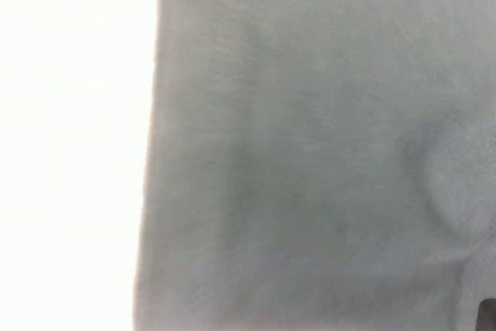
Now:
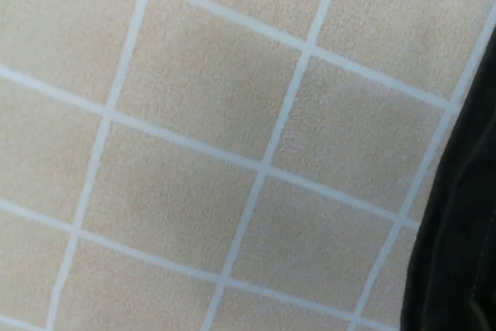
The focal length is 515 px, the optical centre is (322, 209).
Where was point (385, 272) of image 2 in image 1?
out of view
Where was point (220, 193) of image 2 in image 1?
out of view
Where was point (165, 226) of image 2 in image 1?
out of view
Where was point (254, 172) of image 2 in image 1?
out of view
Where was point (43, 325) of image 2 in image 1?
out of view
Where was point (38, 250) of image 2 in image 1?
out of view
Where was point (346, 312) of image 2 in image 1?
out of view
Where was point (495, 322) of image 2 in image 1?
on the gripper
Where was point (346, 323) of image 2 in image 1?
out of view
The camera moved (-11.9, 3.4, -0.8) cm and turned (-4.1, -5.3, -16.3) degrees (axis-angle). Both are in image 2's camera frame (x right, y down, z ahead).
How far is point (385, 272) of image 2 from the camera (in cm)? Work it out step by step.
Same point in image 1: out of view, so can't triangulate
Depth ≈ 18.0 cm
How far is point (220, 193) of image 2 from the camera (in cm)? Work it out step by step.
Same point in image 1: out of view, so can't triangulate
Depth ≈ 16.8 cm
